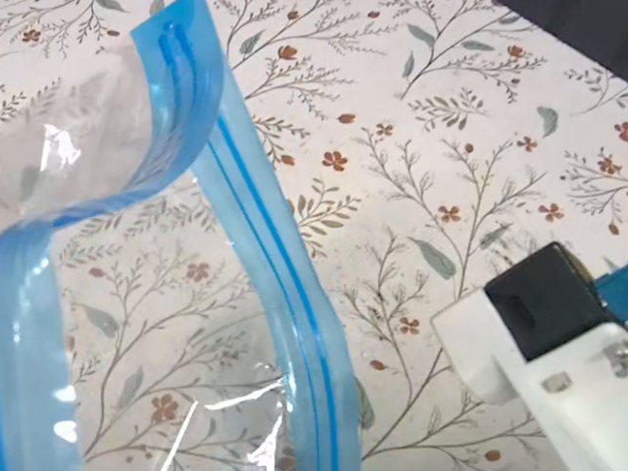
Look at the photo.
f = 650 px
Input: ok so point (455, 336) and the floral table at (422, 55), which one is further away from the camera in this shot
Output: The floral table at (422, 55) is the farther one.
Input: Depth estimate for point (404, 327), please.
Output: Roughly 41.8 cm.
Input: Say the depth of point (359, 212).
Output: I'd say 46.1 cm.
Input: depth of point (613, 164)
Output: Looks like 52.6 cm.
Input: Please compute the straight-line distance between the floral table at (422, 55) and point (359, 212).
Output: About 15.4 cm apart.
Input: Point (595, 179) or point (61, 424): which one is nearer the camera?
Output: Point (61, 424).
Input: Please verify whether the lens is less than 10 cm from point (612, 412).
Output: no
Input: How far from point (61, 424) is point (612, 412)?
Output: About 19.4 cm apart.
